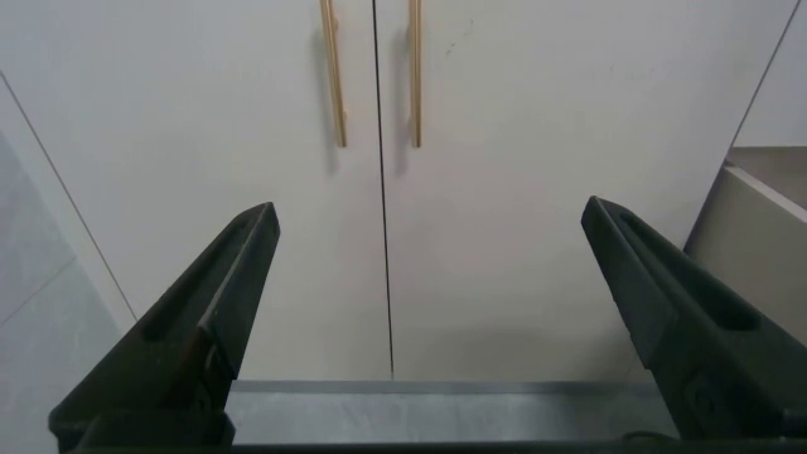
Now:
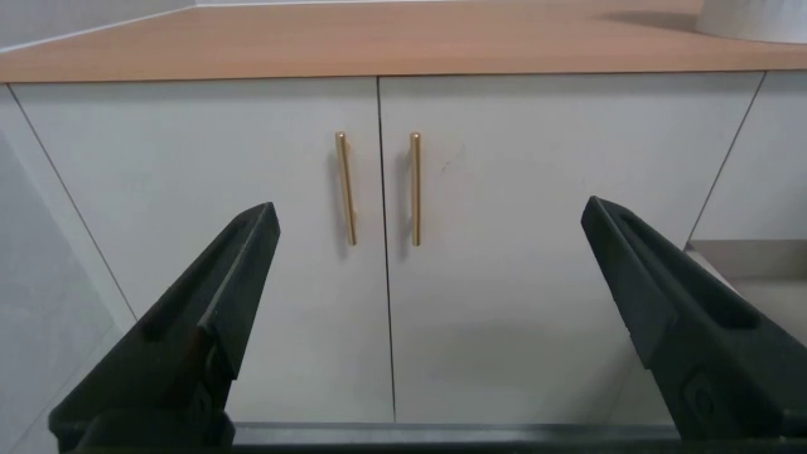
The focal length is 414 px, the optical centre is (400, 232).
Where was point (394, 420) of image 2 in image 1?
[391, 378]
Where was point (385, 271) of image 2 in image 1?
[380, 189]
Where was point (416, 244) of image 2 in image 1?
[416, 146]
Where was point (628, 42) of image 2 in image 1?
out of view
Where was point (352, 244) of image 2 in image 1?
[342, 146]
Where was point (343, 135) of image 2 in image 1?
[330, 5]
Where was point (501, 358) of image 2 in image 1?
[510, 303]
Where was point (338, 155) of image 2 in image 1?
[325, 34]
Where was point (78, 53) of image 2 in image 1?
out of view
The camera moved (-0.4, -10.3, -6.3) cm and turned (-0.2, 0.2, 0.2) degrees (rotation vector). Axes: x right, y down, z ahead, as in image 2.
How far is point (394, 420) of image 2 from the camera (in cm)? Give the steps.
Same point in image 1: (391, 378)
Lens distortion: small
Without the rotation = (391, 378) rotated by (0.2, -0.2, -0.2) degrees = (390, 376)
Shift in y = 376 - 420 = -44 px
Pixels from centre = 376 - 232 = 144 px
Depth = (focal length * move down - pixels from centre * move ahead) / shift = (414 * (-10.3) - 144 * (-6.3)) / (-44) = (-4264.2 - (-907.2)) / (-44) = -3357 / (-44) = 76.3 cm
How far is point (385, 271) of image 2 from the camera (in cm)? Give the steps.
Same point in image 1: (380, 189)
Lens distortion: small
Without the rotation = (380, 189) rotated by (0.2, -0.2, -0.2) degrees = (378, 188)
Shift in y = 188 - 271 = -83 px
Pixels from centre = 188 - 232 = -44 px
Depth = (focal length * move down - pixels from centre * move ahead) / shift = (414 * (-10.3) - (-44) * (-6.3)) / (-83) = (-4264.2 - 277.2) / (-83) = -4541.4 / (-83) = 54.7 cm
